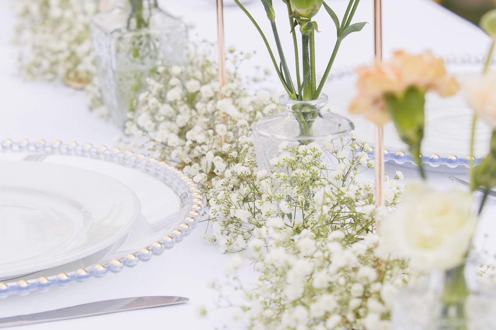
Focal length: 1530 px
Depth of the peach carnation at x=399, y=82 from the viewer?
85.5 cm
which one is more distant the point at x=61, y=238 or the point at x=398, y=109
the point at x=61, y=238
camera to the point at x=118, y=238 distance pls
107.3 cm
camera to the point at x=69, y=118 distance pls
138.4 cm
